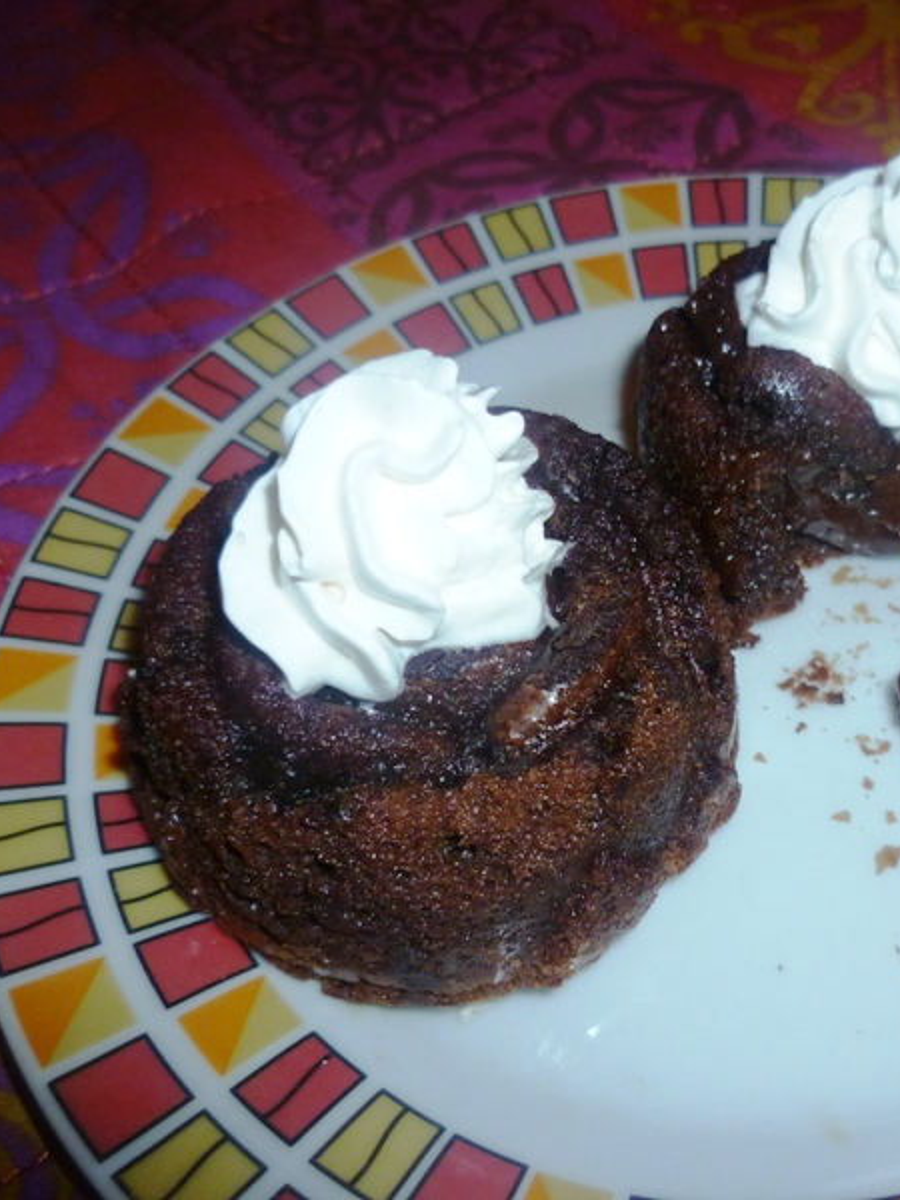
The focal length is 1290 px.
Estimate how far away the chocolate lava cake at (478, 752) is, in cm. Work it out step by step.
Edge pixels: (121, 705), (737, 705)
Actual size ≈ 8.3 cm
Size in pixels = 737 − 121 = 616 px
Depth = focal length × actual size ÷ size in pixels = 1290 × 8.3 ÷ 616 = 17.4 cm
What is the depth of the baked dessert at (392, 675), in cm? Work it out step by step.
Edge pixels: (428, 351), (428, 1003)
Actual size ≈ 8.8 cm
Size in pixels = 1003 − 351 = 652 px
Depth = focal length × actual size ÷ size in pixels = 1290 × 8.8 ÷ 652 = 17.4 cm
